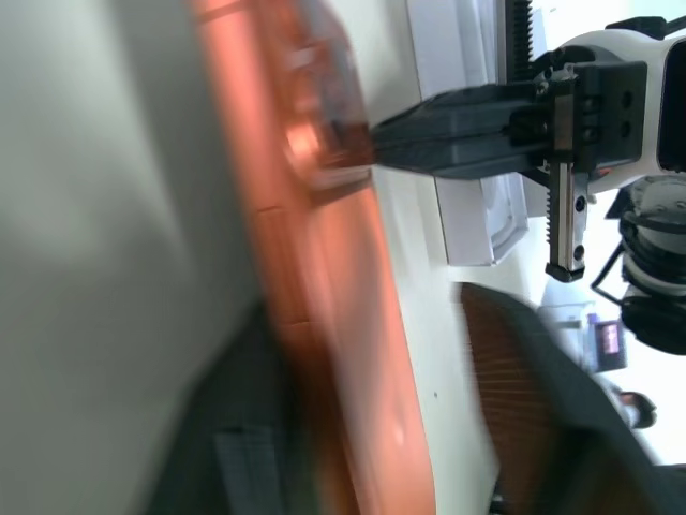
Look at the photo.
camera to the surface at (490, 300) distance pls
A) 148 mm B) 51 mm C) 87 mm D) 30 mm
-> C
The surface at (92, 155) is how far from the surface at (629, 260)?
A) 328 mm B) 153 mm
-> A
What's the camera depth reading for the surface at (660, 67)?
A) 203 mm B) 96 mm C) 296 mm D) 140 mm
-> D
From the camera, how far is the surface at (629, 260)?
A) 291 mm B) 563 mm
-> A
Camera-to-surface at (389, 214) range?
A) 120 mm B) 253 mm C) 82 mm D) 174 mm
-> D
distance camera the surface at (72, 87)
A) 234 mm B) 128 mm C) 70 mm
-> C
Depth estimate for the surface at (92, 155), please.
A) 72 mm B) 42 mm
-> A
